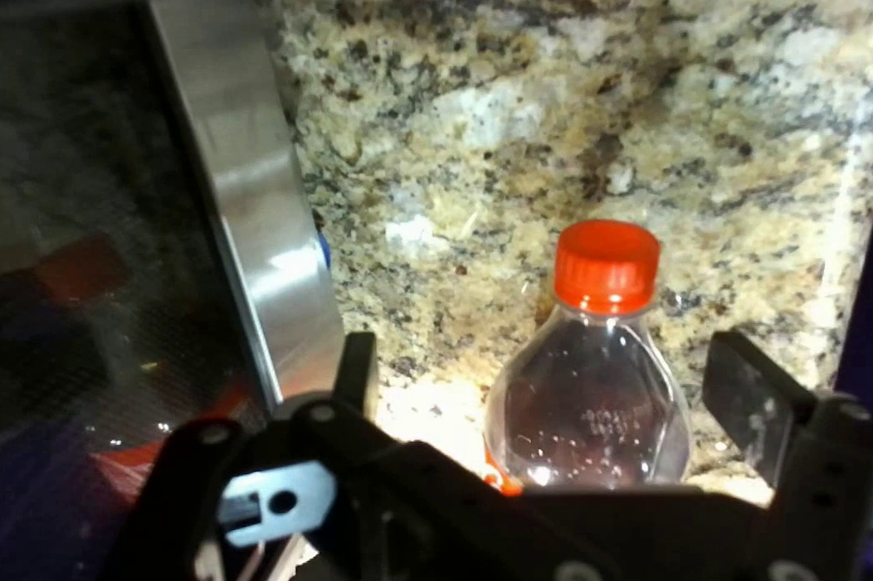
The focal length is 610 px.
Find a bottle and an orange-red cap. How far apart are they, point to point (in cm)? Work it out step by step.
Bottle: at (587, 428), depth ~ 18.9 cm
Orange-red cap: at (606, 247), depth ~ 17.3 cm
Offset in the image plane ~ 5.5 cm
Depth offset = 18.9 - 17.3 = 1.6 cm
Straight-line distance = sqrt(offset in the image plane**2 + depth offset**2) = sqrt(5.5**2 + 1.6**2) = 5.7 cm
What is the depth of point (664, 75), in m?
0.183
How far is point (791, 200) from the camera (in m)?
0.192
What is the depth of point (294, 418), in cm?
11.3
